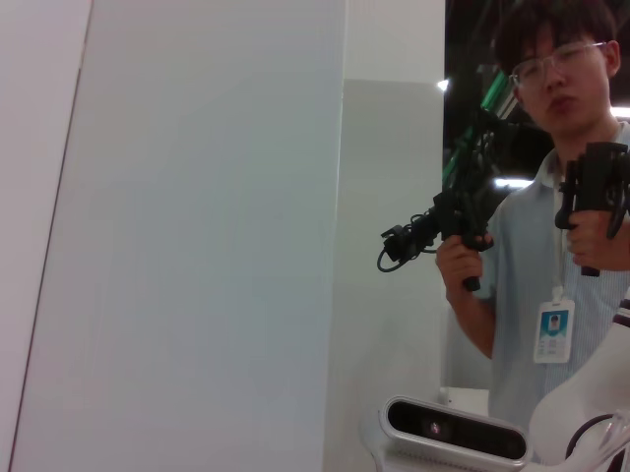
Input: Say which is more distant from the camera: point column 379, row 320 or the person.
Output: Point column 379, row 320
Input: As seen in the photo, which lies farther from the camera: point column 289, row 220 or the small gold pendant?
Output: No small gold pendant in this image
